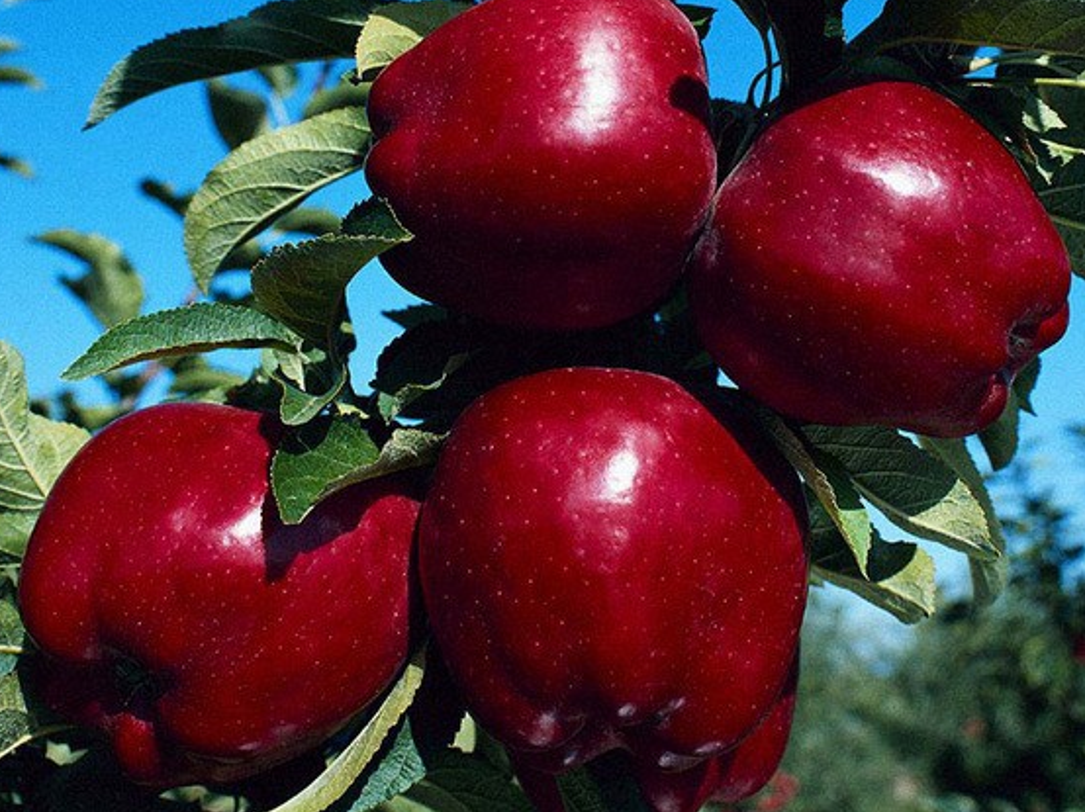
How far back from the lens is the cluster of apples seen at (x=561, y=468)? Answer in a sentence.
The scene depth at the cluster of apples seen at (x=561, y=468) is 34 cm.

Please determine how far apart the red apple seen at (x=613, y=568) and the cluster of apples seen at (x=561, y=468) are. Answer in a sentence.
Taking depth into account, the red apple seen at (x=613, y=568) and the cluster of apples seen at (x=561, y=468) are 2 cm apart.

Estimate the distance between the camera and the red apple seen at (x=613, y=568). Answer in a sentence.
The photo places the red apple seen at (x=613, y=568) at a depth of 34 cm.

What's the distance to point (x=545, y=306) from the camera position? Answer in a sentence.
The depth of point (x=545, y=306) is 35 cm.

